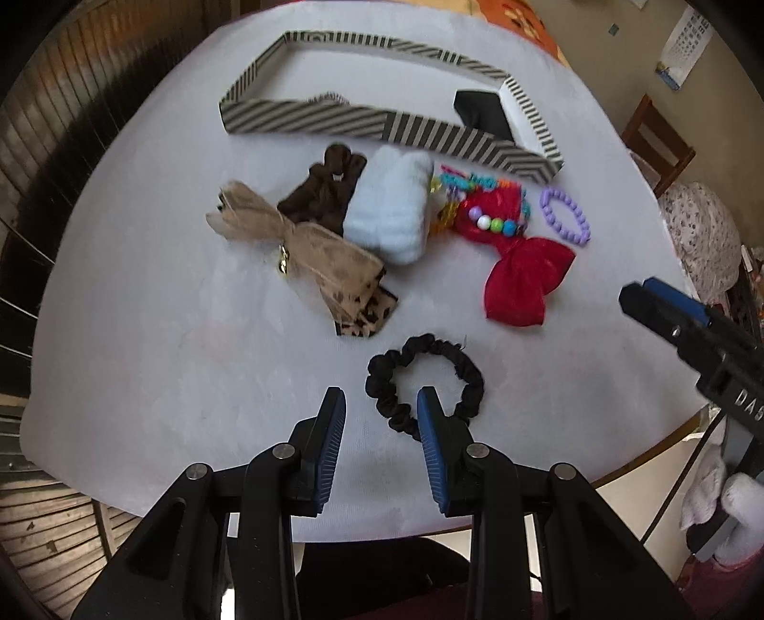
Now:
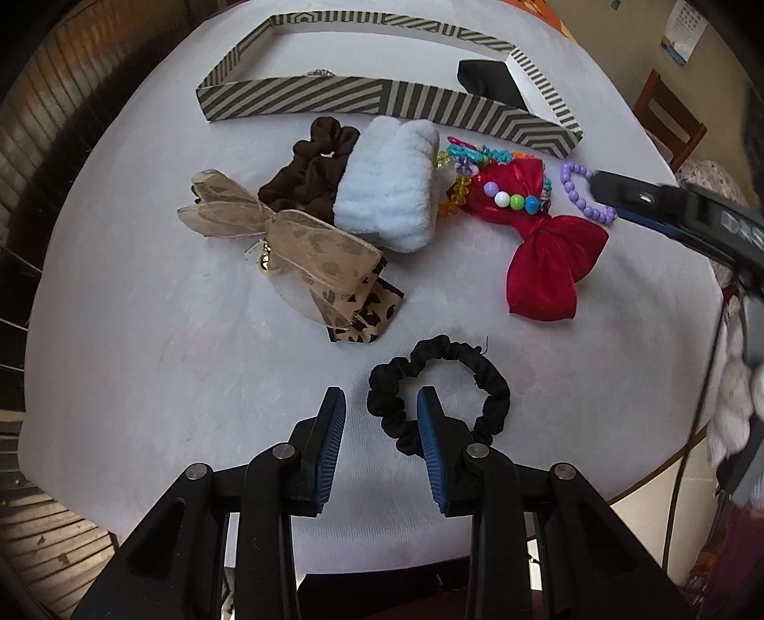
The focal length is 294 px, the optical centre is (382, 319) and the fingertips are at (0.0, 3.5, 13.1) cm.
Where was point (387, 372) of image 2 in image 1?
[383, 362]
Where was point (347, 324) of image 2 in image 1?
[352, 320]
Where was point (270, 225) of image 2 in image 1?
[289, 235]
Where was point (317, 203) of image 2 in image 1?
[328, 217]
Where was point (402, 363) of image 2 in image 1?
[395, 355]
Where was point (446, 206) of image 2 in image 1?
[436, 226]
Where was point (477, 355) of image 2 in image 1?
[457, 351]
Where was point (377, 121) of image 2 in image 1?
[382, 151]
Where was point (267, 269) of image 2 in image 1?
[284, 272]
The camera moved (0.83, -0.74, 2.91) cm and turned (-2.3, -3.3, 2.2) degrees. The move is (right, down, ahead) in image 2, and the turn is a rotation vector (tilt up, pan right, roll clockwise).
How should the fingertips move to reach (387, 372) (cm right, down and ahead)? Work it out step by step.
Match in image 1: (383, 362)
Lens distortion: small
Corrected for the turn = (383, 362) rotated by (2.3, 3.3, -2.2) degrees = (401, 350)
Shift in y = 350 - 372 = -22 px
Pixels from centre = 350 - 319 = 31 px
Depth = (focal length * move down - pixels from centre * move ahead) / shift = (294 * (-0.74) - 31 * 2.91) / (-22) = (-217.56 - 90.21) / (-22) = -307.77 / (-22) = 14.0 cm
Right of the camera = (x - centre x) * depth / focal length = (387 - 382) * 14.0 / 294 = 0.2 cm
Down from the camera = (y - centre y) * depth / focal length = (372 - 319) * 14.0 / 294 = 2.5 cm
Offset = (right, down, depth) - fingertips = (0.2, 2.5, 14.0) - (0.0, 3.5, 13.1) = (0.2, -1.0, 0.9) cm
Would closing now pinch that exact spot? maybe
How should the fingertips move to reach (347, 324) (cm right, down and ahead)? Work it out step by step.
Match in image 1: (352, 320)
Lens distortion: small
Corrected for the turn = (352, 320) rotated by (2.3, 3.3, -2.2) degrees = (369, 309)
Shift in x = 369 - 347 = 22 px
Pixels from centre = 369 - 382 = -13 px
Depth = (focal length * move right - pixels from centre * move ahead) / shift = (294 * 0.83 - (-13) * 2.91) / 22 = (244.02 - (-37.83)) / 22 = 281.85 / 22 = 12.8 cm
Right of the camera = (x - centre x) * depth / focal length = (347 - 382) * 12.8 / 294 = -1.5 cm
Down from the camera = (y - centre y) * depth / focal length = (324 - 319) * 12.8 / 294 = 0.2 cm
Offset = (right, down, depth) - fingertips = (-1.5, 0.2, 12.8) - (0.0, 3.5, 13.1) = (-1.5, -3.3, -0.3) cm
Would closing now pinch that exact spot? no
